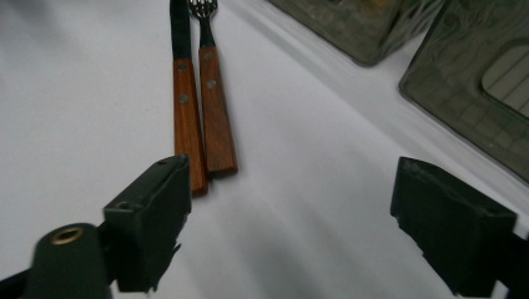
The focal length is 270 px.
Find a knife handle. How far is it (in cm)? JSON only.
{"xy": [186, 117], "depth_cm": 15.7}
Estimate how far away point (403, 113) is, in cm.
16.5
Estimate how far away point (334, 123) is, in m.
0.163
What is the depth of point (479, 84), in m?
0.131
